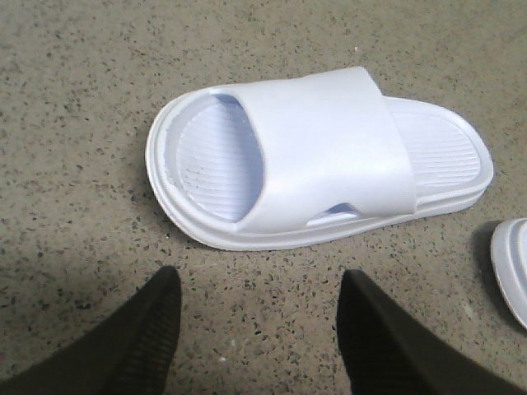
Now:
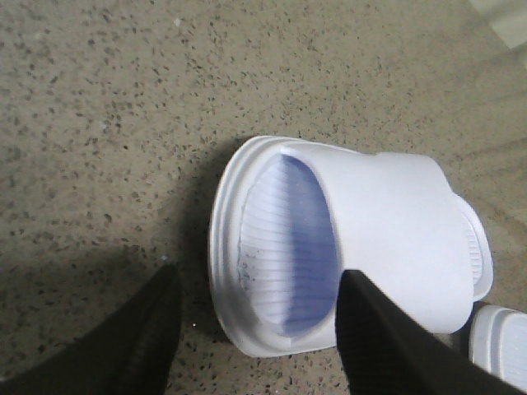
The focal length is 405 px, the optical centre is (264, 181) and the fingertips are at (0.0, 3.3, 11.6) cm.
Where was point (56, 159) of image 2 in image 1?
[33, 133]
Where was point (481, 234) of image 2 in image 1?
[473, 135]
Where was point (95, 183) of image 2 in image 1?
[66, 145]
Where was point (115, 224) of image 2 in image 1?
[86, 171]
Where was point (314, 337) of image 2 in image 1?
[252, 217]
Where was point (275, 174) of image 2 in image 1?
[214, 113]
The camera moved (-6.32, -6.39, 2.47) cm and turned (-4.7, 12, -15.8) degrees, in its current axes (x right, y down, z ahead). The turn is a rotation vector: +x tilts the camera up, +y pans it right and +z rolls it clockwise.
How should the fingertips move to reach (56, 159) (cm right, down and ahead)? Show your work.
In image 1: (33, 133)
Lens distortion: small
With the camera's turn undone = (33, 133) rotated by (4.7, -12, 15.8) degrees = (-70, 3)
Disparity in y = 3 − 159 = -156 px
Pixels from centre = 3 − 181 = -178 px
Depth = (focal length × move down − pixels from centre × move ahead) / disparity = (405 × (-6.39) − (-178) × 2.47) / (-156) = (-2587.95 − (-439.66)) / (-156) = -2148.29 / (-156) = 13.8 cm
Right of the camera = (x − centre x) × depth / focal length = (56 − 264) × 13.8 / 405 = -7.1 cm
Down from the camera = (y − centre y) × depth / focal length = (159 − 181) × 13.8 / 405 = -0.7 cm
Offset = (right, down, depth) − fingertips = (-7.1, -0.7, 13.8) − (0.0, 3.3, 11.6) = (-7.1, -4.0, 2.2) cm
Between the fingers? no
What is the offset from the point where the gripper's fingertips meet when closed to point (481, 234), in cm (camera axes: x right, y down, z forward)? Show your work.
In image 1: (473, 135)
Lens distortion: small
With the camera's turn undone = (473, 135) rotated by (4.7, -12, 15.8) degrees = (385, 150)
Disparity in x = 385 − 481 = -96 px
Pixels from centre = 385 − 264 = 121 px
Depth = (focal length × move right − pixels from centre × move ahead) / disparity = (405 × (-6.32) − 121 × 2.47) / (-96) = (-2559.6 − 298.87) / (-96) = -2858.47 / (-96) = 29.8 cm
Right of the camera ≈ 15.8 cm
Down from the camera ≈ 3.9 cm
Offset = (right, down, depth) − fingertips = (15.8, 3.9, 29.8) − (0.0, 3.3, 11.6) = (15.8, 0.6, 18.2) cm
Between the fingers? no
